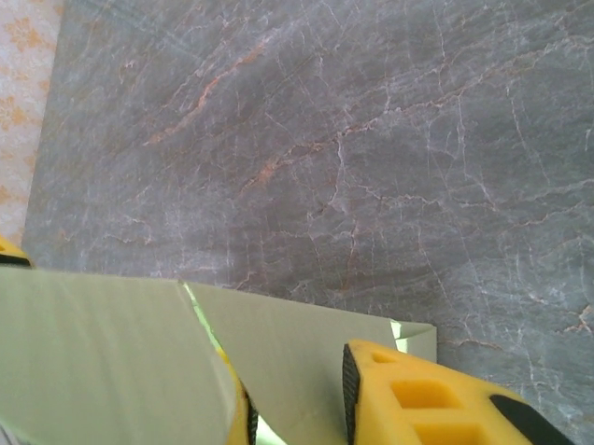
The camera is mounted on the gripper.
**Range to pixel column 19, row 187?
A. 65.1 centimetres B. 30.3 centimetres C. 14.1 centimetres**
A

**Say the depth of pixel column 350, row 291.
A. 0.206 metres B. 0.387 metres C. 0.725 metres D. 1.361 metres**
A

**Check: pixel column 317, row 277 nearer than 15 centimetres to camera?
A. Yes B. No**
B

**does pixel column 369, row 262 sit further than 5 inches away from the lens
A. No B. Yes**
B

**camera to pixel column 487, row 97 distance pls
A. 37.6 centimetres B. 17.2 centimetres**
B

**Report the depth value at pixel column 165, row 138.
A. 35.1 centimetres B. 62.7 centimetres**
A

